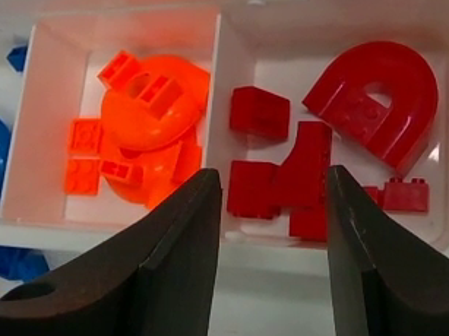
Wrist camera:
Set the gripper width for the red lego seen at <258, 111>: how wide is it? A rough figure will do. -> 17 mm
